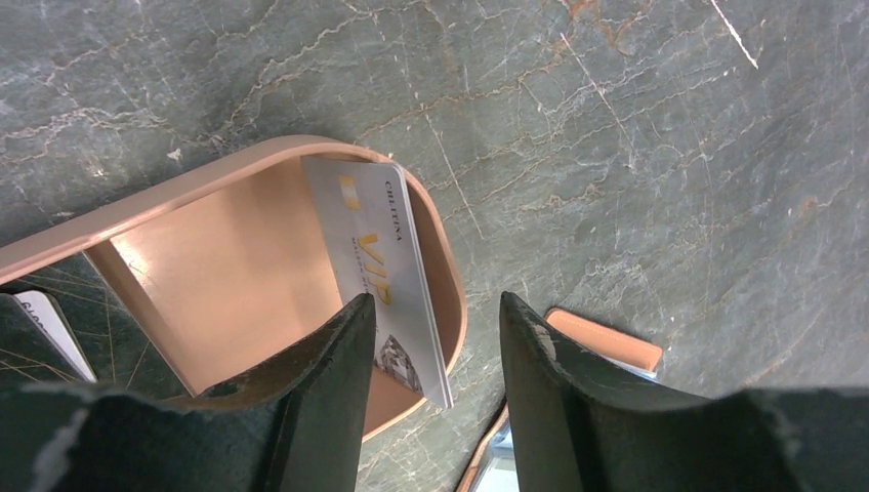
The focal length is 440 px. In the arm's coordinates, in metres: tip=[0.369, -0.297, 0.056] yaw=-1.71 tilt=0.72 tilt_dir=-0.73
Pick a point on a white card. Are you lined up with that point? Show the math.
White card: at (357, 190)
Going straight down, the gripper lands at: (425, 293)
Offset right in the image ≈ -0.023 m
Offset up in the image ≈ 0.039 m
Image right, in the arm's axes = (cos(yaw), sin(yaw)) = (cos(-1.71), sin(-1.71)) = (-0.139, -0.990)
Image up, in the arm's axes = (-sin(yaw), cos(yaw)) = (0.990, -0.139)
Move = offset right × image right + offset up × image up = -0.023 × (-0.139, -0.990) + 0.039 × (0.990, -0.139) = (0.042, 0.017) m
New position = tip + move = (0.369, -0.297) + (0.042, 0.017) = (0.411, -0.280) m
Length of the move = √(0.042² + 0.017²) = 0.045 m
Lined up (within 0.02 m)? 0.045 ≥ 0.02, so no
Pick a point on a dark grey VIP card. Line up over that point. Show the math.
Dark grey VIP card: at (31, 359)
Going straight down, the gripper lands at: (425, 293)
Offset right in the image ≈ -0.115 m
Offset up in the image ≈ -0.004 m
Image right, in the arm's axes = (cos(yaw), sin(yaw)) = (cos(-1.71), sin(-1.71)) = (-0.139, -0.990)
Image up, in the arm's axes = (-sin(yaw), cos(yaw)) = (0.990, -0.139)
Move = offset right × image right + offset up × image up = -0.115 × (-0.139, -0.990) + (-0.004) × (0.990, -0.139) = (0.012, 0.114) m
New position = tip + move = (0.369, -0.297) + (0.012, 0.114) = (0.381, -0.183) m
Length of the move = √(0.012² + 0.114²) = 0.115 m
Lined up to begin with (within 0.02 m)? 0.115 ≥ 0.02, so no
